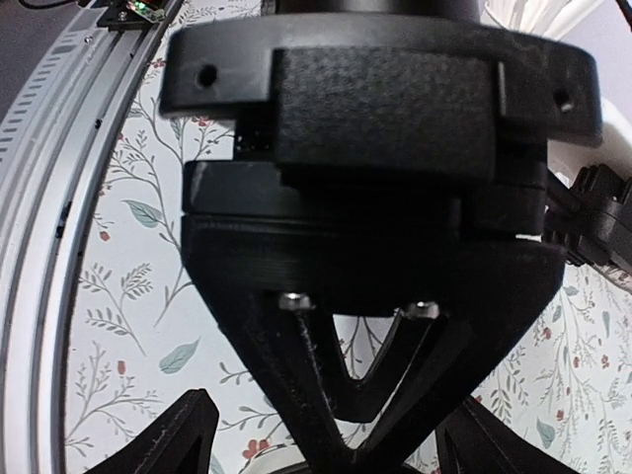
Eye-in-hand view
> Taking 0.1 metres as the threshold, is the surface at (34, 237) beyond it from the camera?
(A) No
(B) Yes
B
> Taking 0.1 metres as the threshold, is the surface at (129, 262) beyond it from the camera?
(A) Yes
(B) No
A
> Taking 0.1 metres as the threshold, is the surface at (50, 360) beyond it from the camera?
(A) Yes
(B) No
A
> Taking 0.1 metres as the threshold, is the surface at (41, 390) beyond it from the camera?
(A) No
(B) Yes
B
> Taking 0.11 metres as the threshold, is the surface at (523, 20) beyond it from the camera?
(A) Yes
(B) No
A
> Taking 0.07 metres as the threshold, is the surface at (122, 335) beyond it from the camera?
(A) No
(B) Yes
B
